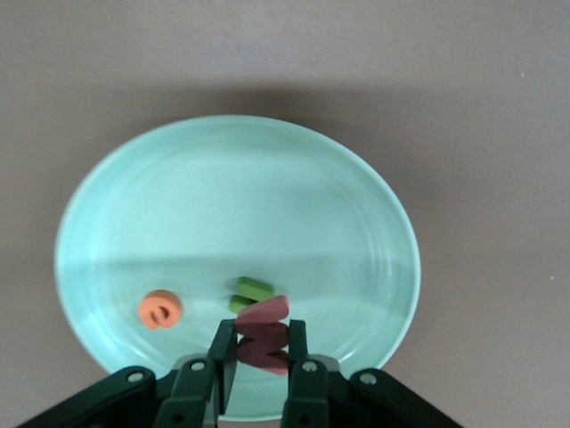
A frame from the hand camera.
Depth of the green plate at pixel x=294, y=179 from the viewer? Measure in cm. 18.7 cm
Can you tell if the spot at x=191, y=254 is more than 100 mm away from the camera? yes
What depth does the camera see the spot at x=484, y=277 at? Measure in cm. 22.0 cm
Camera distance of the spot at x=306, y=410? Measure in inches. 3.5 in
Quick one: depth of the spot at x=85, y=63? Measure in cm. 16.8 cm
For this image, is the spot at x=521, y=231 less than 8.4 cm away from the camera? no
